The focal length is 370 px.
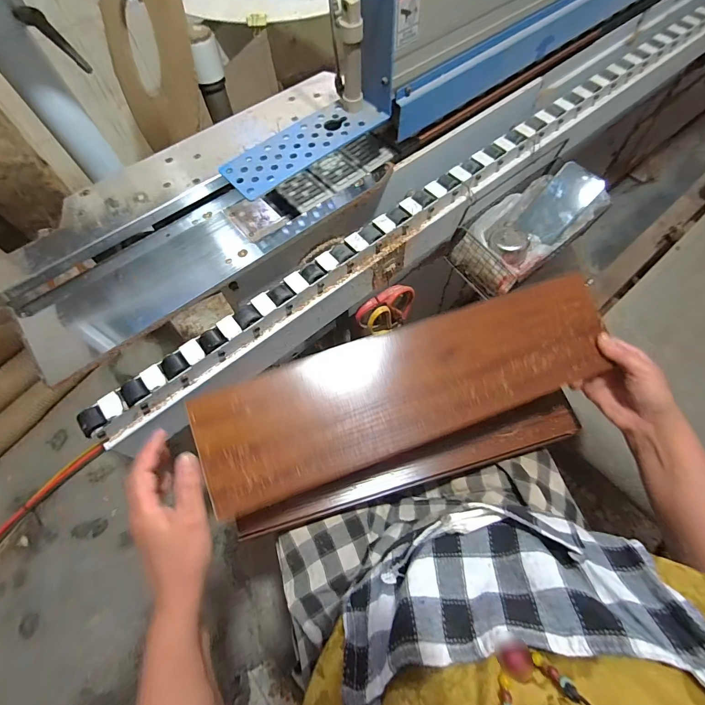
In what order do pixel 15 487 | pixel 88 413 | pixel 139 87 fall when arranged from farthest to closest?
1. pixel 15 487
2. pixel 139 87
3. pixel 88 413

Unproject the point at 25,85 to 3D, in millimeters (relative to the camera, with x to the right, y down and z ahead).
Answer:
(-430, -350, 487)

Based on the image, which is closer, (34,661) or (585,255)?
(34,661)

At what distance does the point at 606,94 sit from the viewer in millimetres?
667

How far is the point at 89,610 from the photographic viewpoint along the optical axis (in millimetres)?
1126

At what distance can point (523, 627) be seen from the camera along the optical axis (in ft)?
0.768

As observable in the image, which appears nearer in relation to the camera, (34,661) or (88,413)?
(88,413)

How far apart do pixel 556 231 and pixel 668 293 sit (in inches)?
10.63

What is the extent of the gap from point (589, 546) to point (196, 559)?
324 mm

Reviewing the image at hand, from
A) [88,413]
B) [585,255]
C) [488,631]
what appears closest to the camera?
[488,631]

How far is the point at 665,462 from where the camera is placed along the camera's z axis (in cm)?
39.2

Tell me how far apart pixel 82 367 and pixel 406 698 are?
1.639 metres

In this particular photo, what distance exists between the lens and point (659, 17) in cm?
86.0

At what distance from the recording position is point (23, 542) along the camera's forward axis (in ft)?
3.838

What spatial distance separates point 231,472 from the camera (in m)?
0.348

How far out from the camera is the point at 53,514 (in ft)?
3.945

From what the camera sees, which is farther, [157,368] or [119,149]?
[119,149]

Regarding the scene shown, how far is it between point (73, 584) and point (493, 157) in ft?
5.236

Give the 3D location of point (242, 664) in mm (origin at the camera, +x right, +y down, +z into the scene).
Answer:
(-310, 876, 1025)

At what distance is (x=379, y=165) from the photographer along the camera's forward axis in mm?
562

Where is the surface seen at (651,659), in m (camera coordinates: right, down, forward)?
(0.165, 0.170, 0.199)

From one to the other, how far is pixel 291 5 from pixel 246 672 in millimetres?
1742

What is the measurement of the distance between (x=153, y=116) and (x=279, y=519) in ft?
3.741
